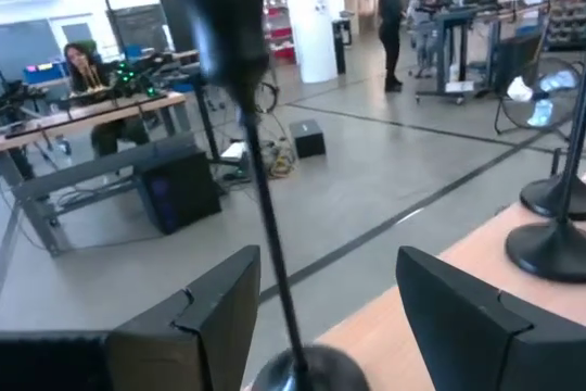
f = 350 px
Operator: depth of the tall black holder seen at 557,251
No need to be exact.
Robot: 0.26 metres
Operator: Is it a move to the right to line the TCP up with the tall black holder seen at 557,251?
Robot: yes
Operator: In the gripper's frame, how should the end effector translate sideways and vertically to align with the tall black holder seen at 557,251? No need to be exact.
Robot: 0.18 metres right, then 0.07 metres down
